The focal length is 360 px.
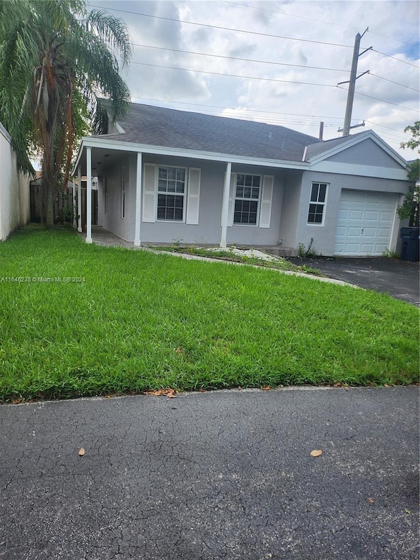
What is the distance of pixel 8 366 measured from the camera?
3092mm

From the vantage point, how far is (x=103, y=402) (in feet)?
9.27

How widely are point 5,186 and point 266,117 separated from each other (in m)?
24.6

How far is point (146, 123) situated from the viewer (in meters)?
12.1

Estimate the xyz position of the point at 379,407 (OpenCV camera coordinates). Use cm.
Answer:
(144, 108, 306)

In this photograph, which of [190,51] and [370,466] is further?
[190,51]

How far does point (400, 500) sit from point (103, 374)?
2278mm

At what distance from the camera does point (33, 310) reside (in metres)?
4.20

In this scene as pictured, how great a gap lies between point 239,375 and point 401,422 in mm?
1349

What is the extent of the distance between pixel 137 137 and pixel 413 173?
31.4 ft

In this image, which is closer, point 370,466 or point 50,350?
point 370,466

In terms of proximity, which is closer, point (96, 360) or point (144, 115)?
point (96, 360)

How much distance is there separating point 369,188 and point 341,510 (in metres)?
12.6

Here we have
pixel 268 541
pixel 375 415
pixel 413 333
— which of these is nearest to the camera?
pixel 268 541

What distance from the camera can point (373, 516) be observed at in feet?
6.20

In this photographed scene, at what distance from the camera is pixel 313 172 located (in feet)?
39.0

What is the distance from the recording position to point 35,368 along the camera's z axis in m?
3.10

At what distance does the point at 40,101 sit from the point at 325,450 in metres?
13.2

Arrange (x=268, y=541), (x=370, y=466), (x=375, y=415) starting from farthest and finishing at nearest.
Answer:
(x=375, y=415)
(x=370, y=466)
(x=268, y=541)

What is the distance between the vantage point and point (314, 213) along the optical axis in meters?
12.3

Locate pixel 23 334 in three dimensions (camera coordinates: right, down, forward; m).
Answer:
(-1.89, 0.55, 3.66)

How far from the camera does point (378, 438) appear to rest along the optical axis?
2609 mm

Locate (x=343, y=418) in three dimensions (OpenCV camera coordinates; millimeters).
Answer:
(1048, 1086, 2834)
